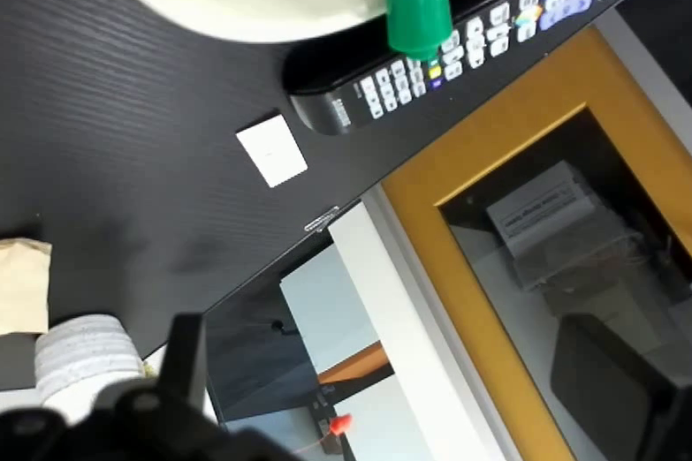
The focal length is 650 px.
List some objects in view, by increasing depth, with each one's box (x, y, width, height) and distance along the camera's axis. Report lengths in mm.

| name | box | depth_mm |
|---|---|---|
| small white card | [236, 115, 72, 72] | 348 |
| white fabric roll | [34, 315, 109, 108] | 425 |

